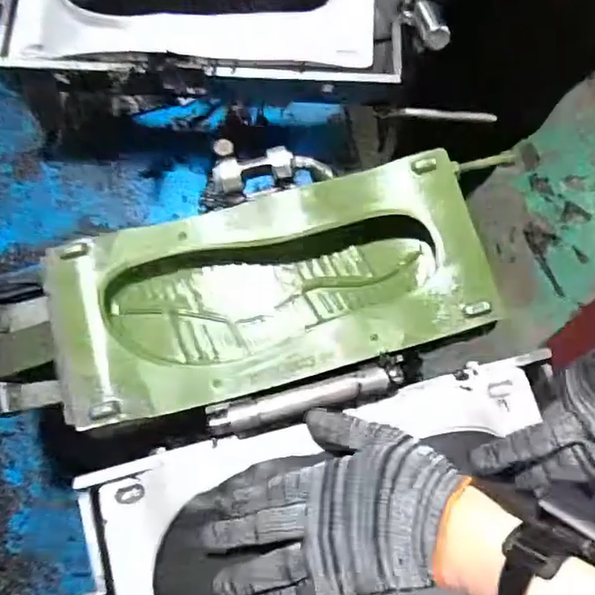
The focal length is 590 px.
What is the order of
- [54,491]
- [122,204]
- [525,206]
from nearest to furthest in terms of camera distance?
[54,491], [122,204], [525,206]

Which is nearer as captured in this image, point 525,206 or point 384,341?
point 384,341

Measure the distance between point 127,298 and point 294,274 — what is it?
15.5cm

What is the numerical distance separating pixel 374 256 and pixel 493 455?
214 mm

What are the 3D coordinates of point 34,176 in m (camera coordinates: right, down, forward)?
(-0.336, -0.154, 0.767)

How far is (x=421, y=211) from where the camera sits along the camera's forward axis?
531mm

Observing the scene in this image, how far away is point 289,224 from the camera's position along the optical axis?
540 millimetres

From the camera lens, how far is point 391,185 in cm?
53.8

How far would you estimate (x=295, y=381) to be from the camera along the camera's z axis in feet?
1.653

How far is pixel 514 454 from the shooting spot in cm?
43.5

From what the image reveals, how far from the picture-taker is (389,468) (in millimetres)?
425

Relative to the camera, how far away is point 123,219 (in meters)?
0.741

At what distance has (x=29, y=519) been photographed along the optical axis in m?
0.650

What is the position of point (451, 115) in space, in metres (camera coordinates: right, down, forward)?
(0.164, -0.193, 0.626)

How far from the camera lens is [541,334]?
142.1 centimetres

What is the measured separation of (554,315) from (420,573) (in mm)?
1155

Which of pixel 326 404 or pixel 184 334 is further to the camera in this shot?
pixel 184 334

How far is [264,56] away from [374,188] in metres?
0.181

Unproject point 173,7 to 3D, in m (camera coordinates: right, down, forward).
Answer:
(-0.127, -0.298, 0.614)

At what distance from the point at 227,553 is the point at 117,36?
494 millimetres

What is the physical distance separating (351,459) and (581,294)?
1.187m

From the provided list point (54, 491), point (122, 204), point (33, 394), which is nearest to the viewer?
point (33, 394)

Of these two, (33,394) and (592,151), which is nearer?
(33,394)
